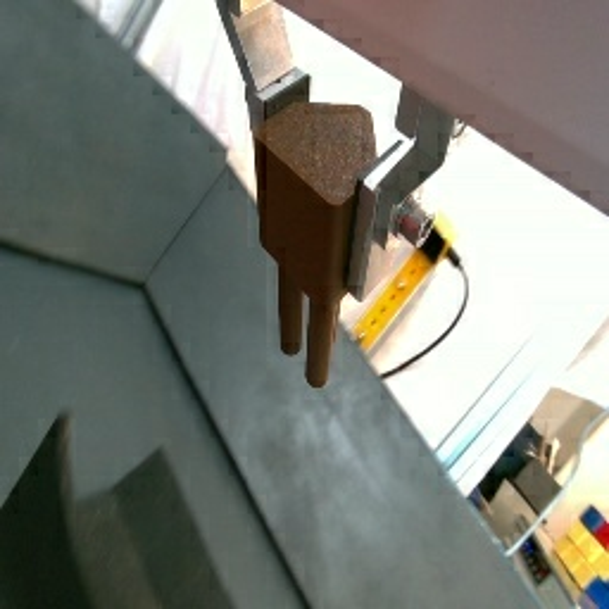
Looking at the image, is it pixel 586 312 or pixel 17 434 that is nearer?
pixel 17 434

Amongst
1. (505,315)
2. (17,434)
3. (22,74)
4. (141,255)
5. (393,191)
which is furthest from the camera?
(505,315)

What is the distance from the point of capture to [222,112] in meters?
0.812

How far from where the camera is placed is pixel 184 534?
26.2cm

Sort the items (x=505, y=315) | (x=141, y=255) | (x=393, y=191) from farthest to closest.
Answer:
(x=505, y=315)
(x=141, y=255)
(x=393, y=191)

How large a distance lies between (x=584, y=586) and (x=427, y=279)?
3.919ft

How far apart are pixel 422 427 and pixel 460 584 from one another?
0.593 feet

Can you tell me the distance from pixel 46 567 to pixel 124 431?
14.5 cm

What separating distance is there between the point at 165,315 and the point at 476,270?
439mm

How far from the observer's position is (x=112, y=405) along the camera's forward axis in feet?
1.078

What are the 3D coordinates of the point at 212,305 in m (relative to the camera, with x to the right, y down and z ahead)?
(-0.109, -0.001, 0.483)

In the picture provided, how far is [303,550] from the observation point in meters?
0.370

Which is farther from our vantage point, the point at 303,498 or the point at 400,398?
the point at 400,398

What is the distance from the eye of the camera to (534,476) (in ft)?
10.289

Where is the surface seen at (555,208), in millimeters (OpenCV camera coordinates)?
(364, -105, 521)

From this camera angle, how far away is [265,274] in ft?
1.716

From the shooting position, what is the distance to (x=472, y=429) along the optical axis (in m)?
0.490

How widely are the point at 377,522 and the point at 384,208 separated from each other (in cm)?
35.5

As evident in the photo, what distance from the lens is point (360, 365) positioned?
486mm

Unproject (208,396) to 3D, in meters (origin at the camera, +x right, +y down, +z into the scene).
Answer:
(-0.101, 0.076, 0.424)

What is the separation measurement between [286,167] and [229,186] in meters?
0.496

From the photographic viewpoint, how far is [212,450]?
1.306 ft
